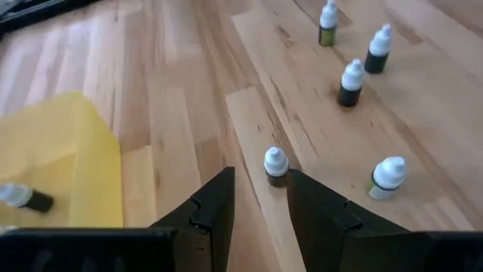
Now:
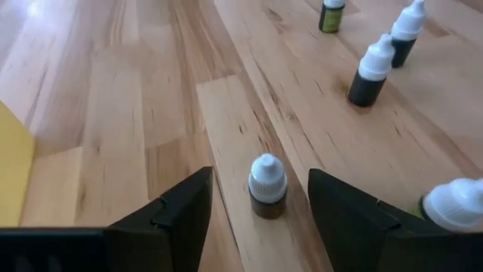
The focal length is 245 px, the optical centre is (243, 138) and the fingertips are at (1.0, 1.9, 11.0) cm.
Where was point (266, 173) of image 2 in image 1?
[274, 158]
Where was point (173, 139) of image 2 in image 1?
[212, 137]
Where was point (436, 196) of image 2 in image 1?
[378, 170]
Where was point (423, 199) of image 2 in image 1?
[373, 173]
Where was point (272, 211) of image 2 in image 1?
[279, 182]
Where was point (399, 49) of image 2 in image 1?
[377, 62]
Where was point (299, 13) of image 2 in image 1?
[304, 29]
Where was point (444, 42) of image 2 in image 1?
[418, 49]
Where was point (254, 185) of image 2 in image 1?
[267, 165]
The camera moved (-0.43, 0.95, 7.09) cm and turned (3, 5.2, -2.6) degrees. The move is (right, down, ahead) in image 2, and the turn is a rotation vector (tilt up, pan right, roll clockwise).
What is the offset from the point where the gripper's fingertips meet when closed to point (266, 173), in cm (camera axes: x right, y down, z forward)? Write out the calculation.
Match in image 1: (274, 158)
Lens distortion: small
With the camera's turn undone = (274, 158) rotated by (-3, -5.2, 2.6) degrees = (250, 172)
Parallax in x = 250 − 266 = -16 px
Pixels from centre = 250 − 243 = 7 px
Depth = (focal length × move right − pixels from centre × move ahead) / parallax = (245 × (-0.43) − 7 × 7.09) / (-16) = (-105.35 − 49.63) / (-16) = -154.98 / (-16) = 9.7 cm
Right of the camera = (x − centre x) × depth / focal length = (266 − 243) × 9.7 / 245 = 0.9 cm
Down from the camera = (y − centre y) × depth / focal length = (173 − 138) × 9.7 / 245 = 1.4 cm
From the fingertips = (right, down, depth) − fingertips = (0.9, 1.4, 9.7) − (1.0, 1.9, 11.0) = (-0.1, -0.5, -1.3) cm
If I closed now, would that point be between the fingertips? yes
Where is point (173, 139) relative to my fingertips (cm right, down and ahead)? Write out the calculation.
Match in image 1: (212, 137)
Lens distortion: small
With the camera's turn undone = (212, 137) rotated by (-3, -5.2, 2.6) degrees = (189, 148)
Parallax in x = 189 − 173 = 16 px
Pixels from centre = 189 − 243 = -54 px
Depth = (focal length × move right − pixels from centre × move ahead) / parallax = (245 × (-0.43) − (-54) × 7.09) / 16 = (-105.35 − (-382.86)) / 16 = 277.51 / 16 = 17.3 cm
Right of the camera = (x − centre x) × depth / focal length = (173 − 243) × 17.3 / 245 = -4.9 cm
Down from the camera = (y − centre y) × depth / focal length = (139 − 138) × 17.3 / 245 = 0.1 cm
From the fingertips = (right, down, depth) − fingertips = (-4.9, 0.1, 17.3) − (1.0, 1.9, 11.0) = (-5.9, -1.8, 6.3) cm
If I closed now, would that point be between the fingertips? no
